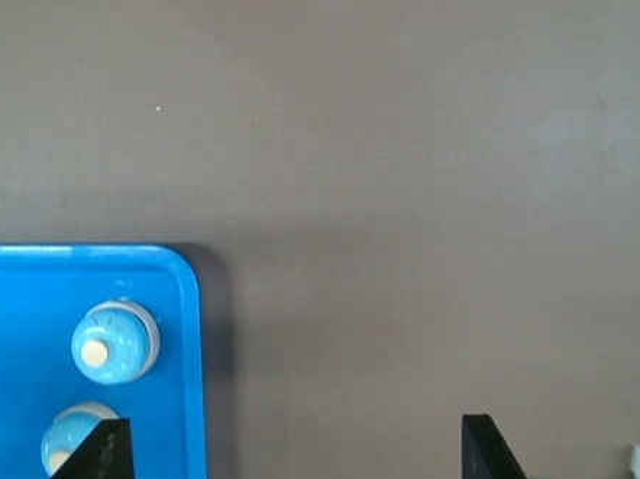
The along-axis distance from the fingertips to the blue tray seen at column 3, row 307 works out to 299mm.
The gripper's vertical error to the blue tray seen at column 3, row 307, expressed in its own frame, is 46mm down.
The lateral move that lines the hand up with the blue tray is 262mm to the left.
